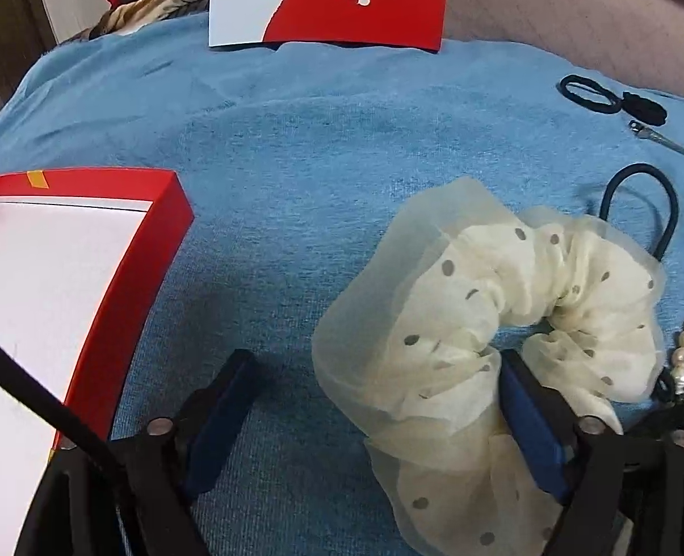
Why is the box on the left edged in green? Its edge is red, not green.
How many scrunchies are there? There is one scrunchie.
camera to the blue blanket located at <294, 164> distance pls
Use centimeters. The blue blanket located at <294, 164> appears at a camera distance of 17cm.
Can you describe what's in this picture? A gripper's two fingers reach toward a sheer cream dotted scrunchie on a blue cloth, with a red-edged white box to the left and black hair ties and a metal clip to the right.
